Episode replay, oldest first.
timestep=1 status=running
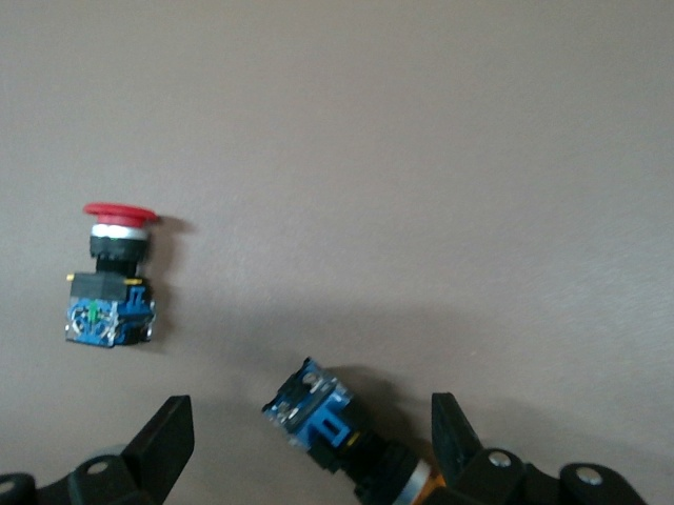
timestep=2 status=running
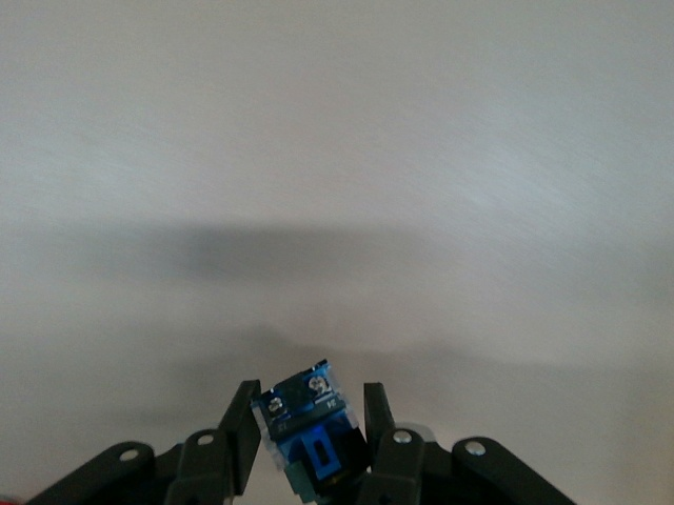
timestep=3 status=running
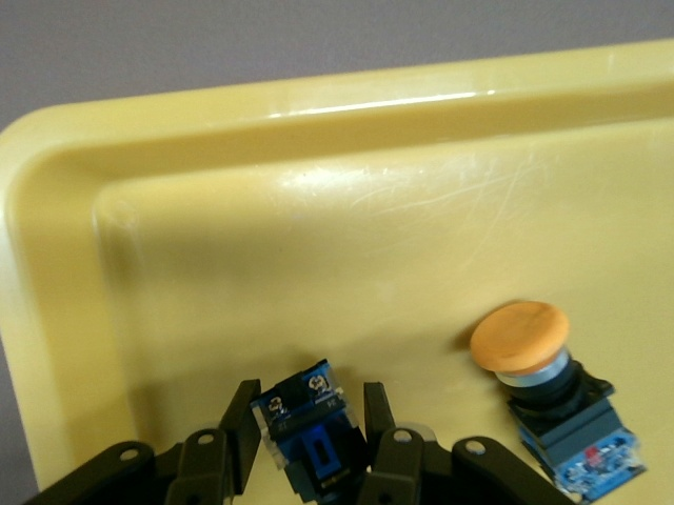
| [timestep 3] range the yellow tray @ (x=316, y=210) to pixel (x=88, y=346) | 10.4 cm |
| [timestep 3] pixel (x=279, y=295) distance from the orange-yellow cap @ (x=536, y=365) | 10.3 cm |
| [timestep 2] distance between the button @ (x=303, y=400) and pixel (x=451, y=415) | 11.3 cm |
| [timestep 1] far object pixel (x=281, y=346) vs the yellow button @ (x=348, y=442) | pixel (x=281, y=346) |
